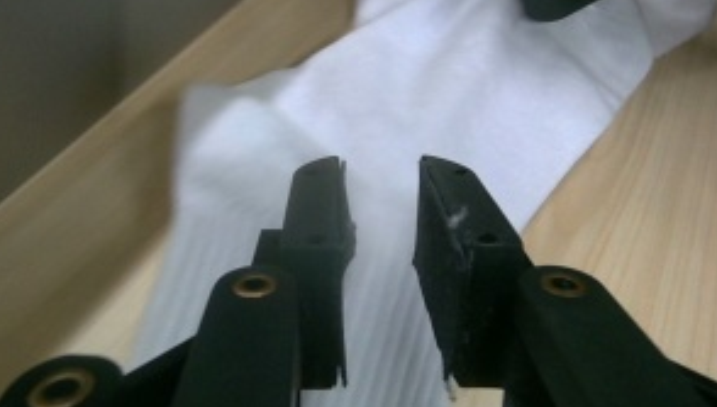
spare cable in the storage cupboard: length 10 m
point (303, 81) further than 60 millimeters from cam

Yes

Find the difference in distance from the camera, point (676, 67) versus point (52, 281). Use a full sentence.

The extra depth of point (676, 67) over point (52, 281) is 128 millimeters.

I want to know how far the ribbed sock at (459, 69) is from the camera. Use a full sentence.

The distance from the camera to the ribbed sock at (459, 69) is 172 millimeters.

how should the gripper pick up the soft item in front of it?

Pinch a fold of the fabric gently and lift slowly so it doesn't snag or slip.

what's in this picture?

A black two-finger gripper is over a white, partly ribbed piece of fabric lying on a light wood surface with a raised wooden edge on the left.

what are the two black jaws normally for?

They close together to grip and hold objects.

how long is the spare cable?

10 m

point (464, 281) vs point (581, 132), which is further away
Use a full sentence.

Of the two, point (464, 281) and point (581, 132), the farther is point (581, 132).

